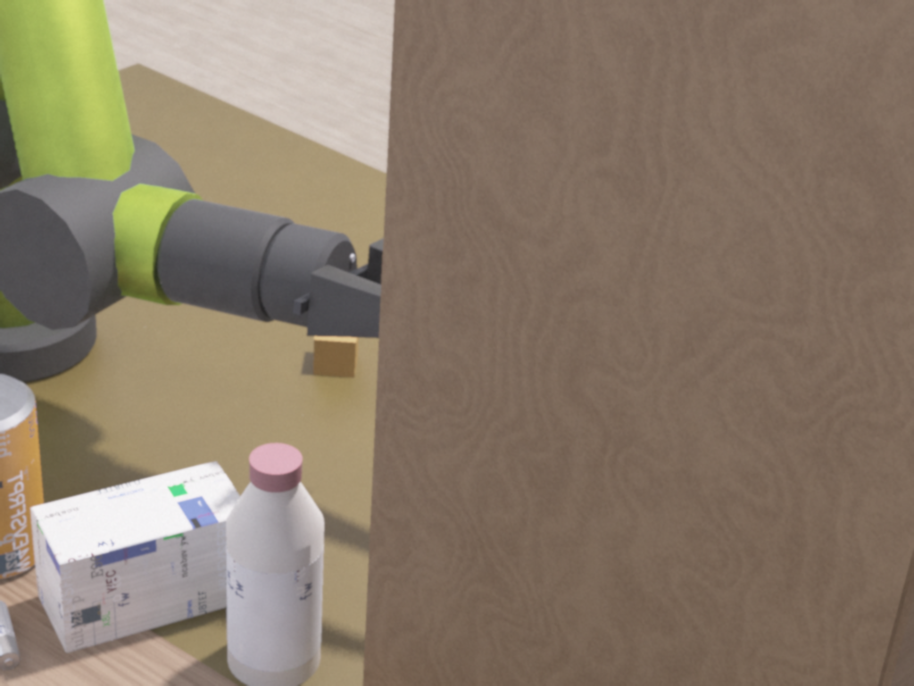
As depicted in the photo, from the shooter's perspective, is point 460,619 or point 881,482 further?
point 460,619

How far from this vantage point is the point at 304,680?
1046mm

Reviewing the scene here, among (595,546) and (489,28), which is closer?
(489,28)

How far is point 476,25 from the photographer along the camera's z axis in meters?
0.73

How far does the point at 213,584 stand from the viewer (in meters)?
1.08

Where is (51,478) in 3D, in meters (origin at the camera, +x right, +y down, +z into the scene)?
(-0.283, 0.094, 1.201)

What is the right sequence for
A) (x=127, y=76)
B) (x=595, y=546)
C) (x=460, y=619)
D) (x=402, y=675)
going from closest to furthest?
(x=595, y=546) < (x=460, y=619) < (x=402, y=675) < (x=127, y=76)

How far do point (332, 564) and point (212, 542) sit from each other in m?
0.11

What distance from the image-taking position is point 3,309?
4.219 feet

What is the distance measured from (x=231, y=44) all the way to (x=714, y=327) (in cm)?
344.3

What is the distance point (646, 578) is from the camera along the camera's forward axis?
2.501 feet

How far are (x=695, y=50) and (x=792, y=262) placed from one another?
0.09m

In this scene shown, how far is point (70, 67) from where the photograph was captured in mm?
1105

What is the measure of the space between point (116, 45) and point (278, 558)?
3.15m

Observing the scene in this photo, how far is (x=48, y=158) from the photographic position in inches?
43.70

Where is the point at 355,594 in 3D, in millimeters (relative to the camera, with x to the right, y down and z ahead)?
(-66, 163, 1117)

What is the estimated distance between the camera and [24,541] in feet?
3.60

